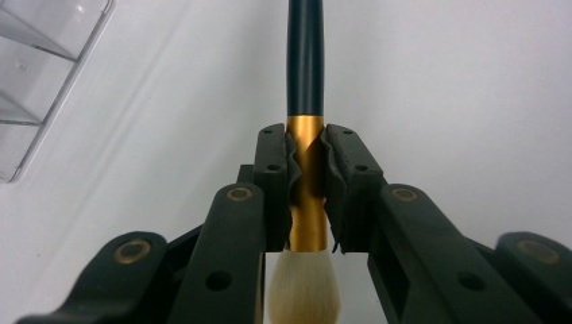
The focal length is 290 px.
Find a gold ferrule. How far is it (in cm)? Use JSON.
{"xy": [308, 235], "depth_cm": 9.9}
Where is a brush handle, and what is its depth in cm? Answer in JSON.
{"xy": [304, 65], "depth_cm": 9.1}
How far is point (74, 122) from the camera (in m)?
0.166
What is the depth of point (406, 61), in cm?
14.7
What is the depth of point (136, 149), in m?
0.163
